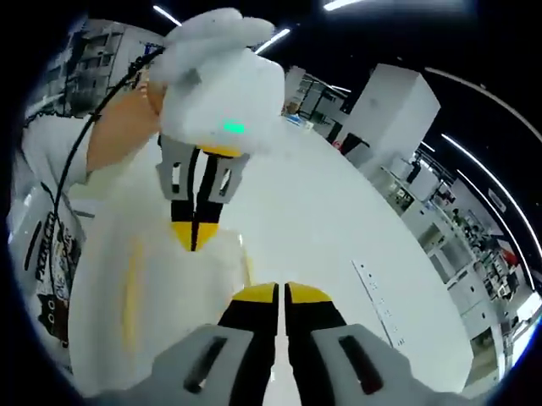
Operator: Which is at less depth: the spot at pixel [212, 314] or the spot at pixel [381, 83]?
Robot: For the spot at pixel [212, 314] versus the spot at pixel [381, 83], closer to the camera is the spot at pixel [212, 314].
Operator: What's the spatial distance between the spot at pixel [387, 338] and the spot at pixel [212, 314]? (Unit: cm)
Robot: The straight-line distance between the spot at pixel [387, 338] and the spot at pixel [212, 314] is 33.7 cm.
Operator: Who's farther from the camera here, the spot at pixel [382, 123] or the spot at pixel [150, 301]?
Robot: Between the spot at pixel [382, 123] and the spot at pixel [150, 301], the one lying at greater depth is the spot at pixel [382, 123].
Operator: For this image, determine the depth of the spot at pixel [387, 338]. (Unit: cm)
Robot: From where the picture was taken, the spot at pixel [387, 338] is about 23.8 cm away.
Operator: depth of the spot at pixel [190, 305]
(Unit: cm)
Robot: The range from the camera to the spot at pixel [190, 305] is 18.3 cm.
